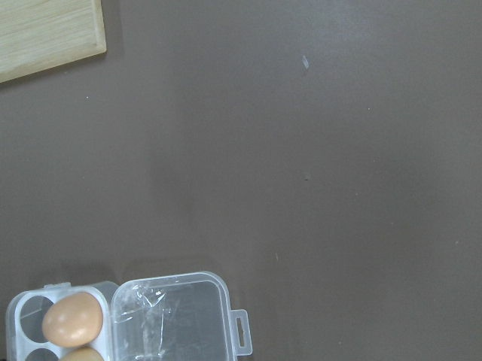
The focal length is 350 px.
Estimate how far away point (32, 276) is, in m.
0.355
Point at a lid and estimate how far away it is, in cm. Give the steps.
Location: (171, 317)
Edge pixels: (111, 316), (246, 316)
Span in pixels = 246 - 111 = 135 px
Physical span: about 11.6 cm
Depth = focal length * physical span / span in pixels = 350 * 11.6 / 135 = 30.1 cm
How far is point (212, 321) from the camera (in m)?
0.309
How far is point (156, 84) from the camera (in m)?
0.345
